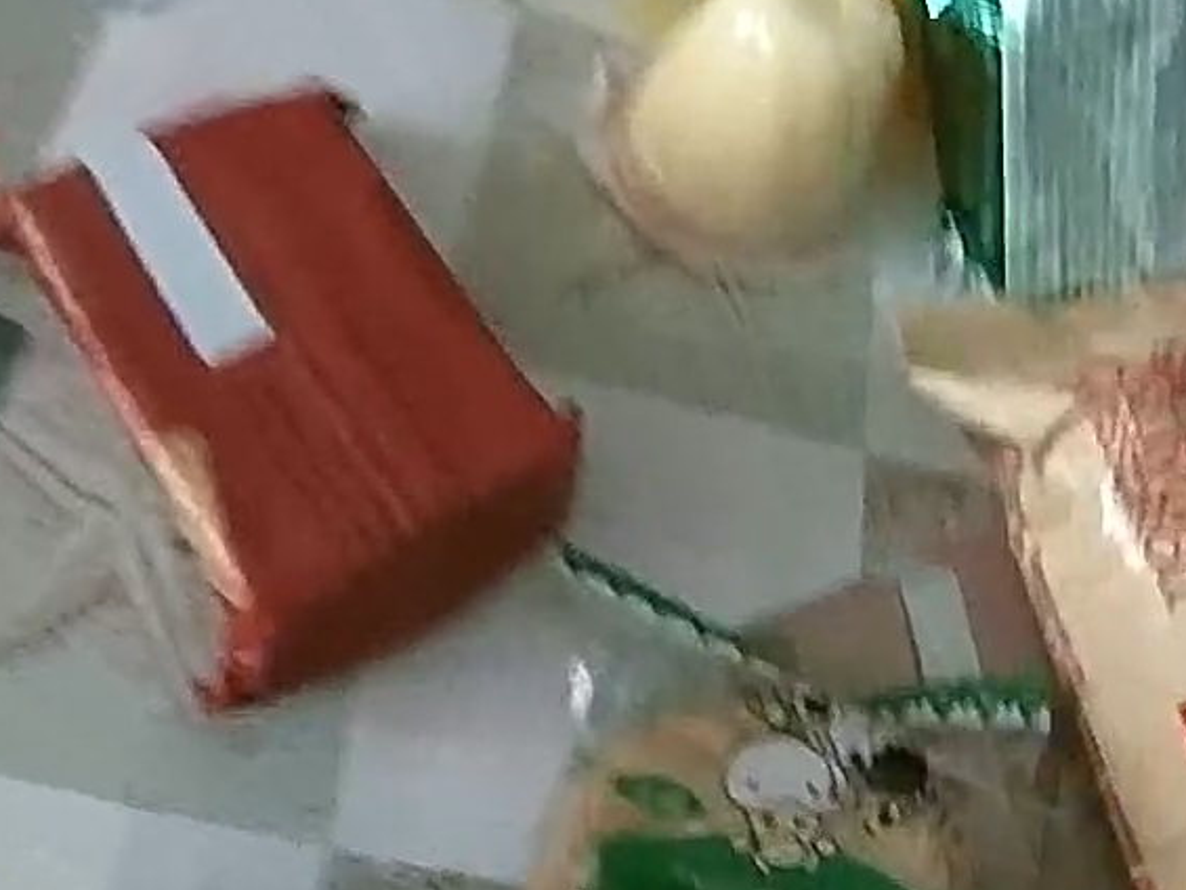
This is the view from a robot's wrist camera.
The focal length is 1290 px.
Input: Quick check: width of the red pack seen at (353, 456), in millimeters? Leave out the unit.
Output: 40
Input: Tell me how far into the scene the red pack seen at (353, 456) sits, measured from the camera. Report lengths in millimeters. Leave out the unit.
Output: 134
